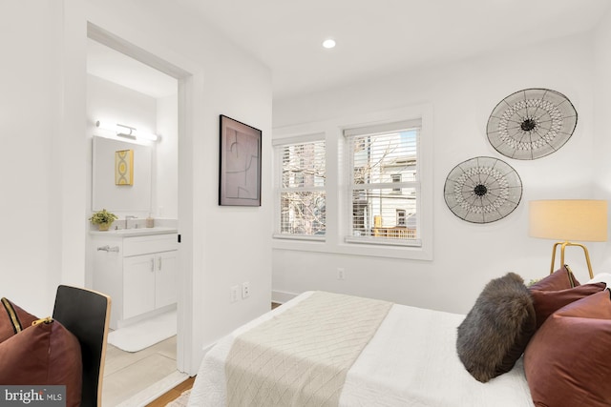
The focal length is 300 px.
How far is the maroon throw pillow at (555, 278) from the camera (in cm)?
139.6
